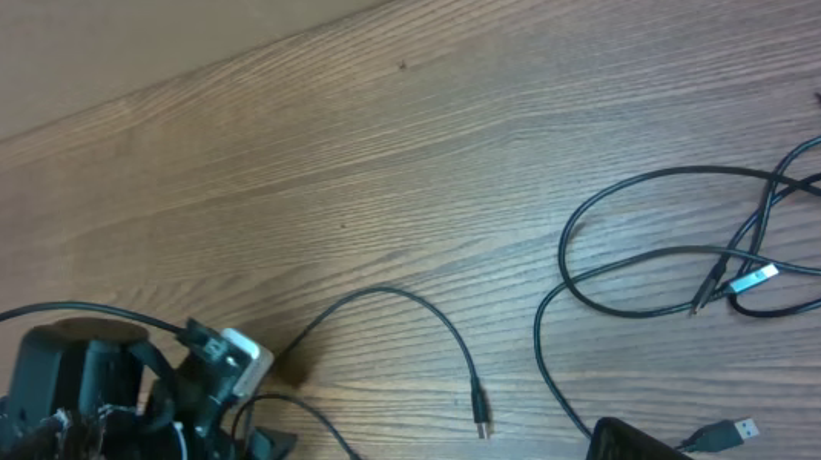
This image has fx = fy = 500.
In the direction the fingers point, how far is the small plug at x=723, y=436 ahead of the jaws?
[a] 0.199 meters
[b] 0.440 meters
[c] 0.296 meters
[a] 0.199 meters
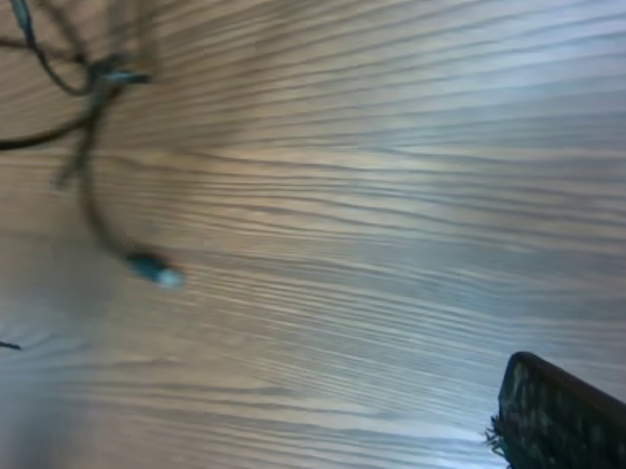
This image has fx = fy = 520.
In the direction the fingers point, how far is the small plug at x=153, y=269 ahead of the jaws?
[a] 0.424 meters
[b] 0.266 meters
[b] 0.266 meters
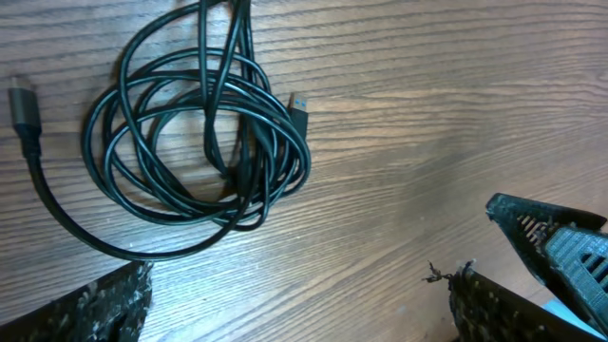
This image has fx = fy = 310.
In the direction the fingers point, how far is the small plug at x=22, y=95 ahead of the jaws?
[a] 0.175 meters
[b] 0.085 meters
[b] 0.085 meters
